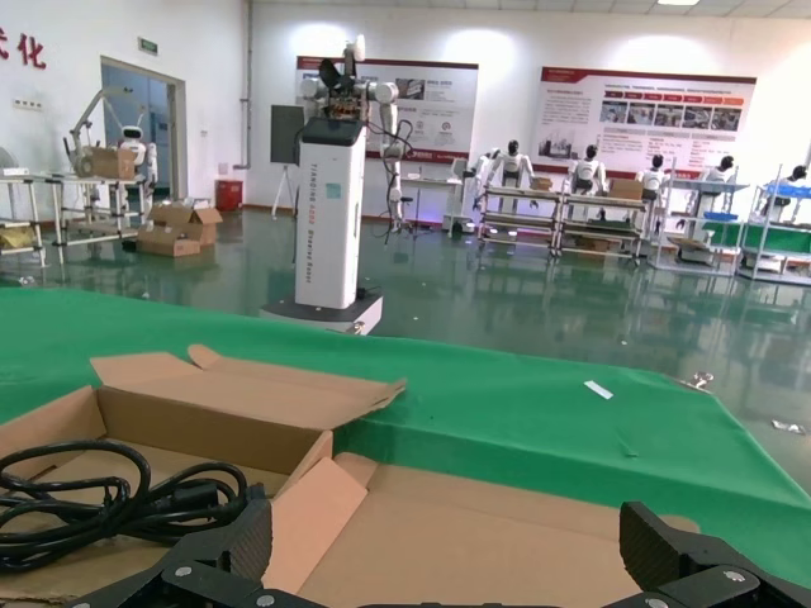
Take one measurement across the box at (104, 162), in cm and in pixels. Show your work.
Physical span ≈ 48.9 cm
Endpoints: (80, 161), (135, 165)
Apparent span = √((135 - 80)² + (165 - 161)²) = 55 px
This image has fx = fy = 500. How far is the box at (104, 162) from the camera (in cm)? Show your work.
Depth = focal length × physical span / apparent span = 500 × 48.9 / 55 = 444.5 cm
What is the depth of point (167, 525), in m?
0.360
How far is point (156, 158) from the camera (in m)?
5.225
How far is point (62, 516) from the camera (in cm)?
35.7
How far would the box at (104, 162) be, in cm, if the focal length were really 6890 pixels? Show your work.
Depth = focal length × physical span / apparent span = 6890 × 48.9 / 55 = 6125.8 cm
